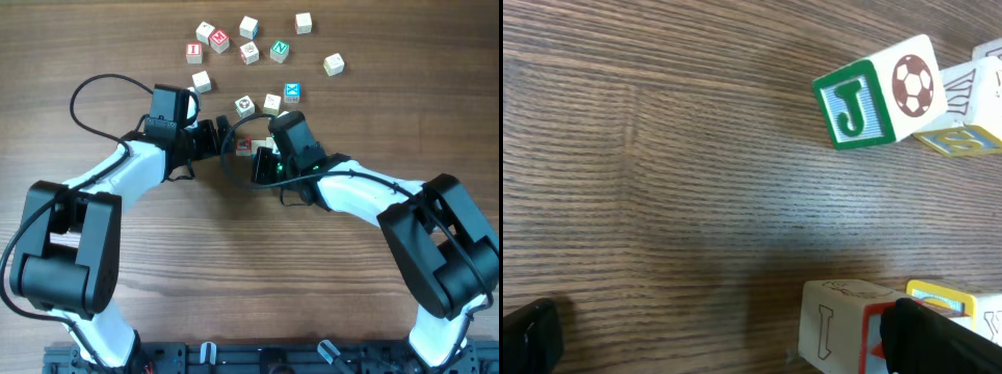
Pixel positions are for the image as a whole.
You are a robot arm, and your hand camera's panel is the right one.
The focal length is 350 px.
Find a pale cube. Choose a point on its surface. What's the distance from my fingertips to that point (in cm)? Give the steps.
Where the fingertips would meet: pixel (722, 317), depth ≈ 9.5 cm
Pale cube: pixel (976, 107), depth ≈ 13.6 cm
Ahead = object depth - fingertip depth = 13.6 - 9.5 = 4.1 cm
Right of the fingertips ≈ 10.0 cm
Down from the fingertips ≈ -6.8 cm
Straight-line distance = √(ahead² + right² + down²) = √(4.1² + 10.0² + (-6.8)²) = 12.8 cm
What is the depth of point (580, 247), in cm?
10.1
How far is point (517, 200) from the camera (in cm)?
9.4
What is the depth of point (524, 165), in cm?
9.5
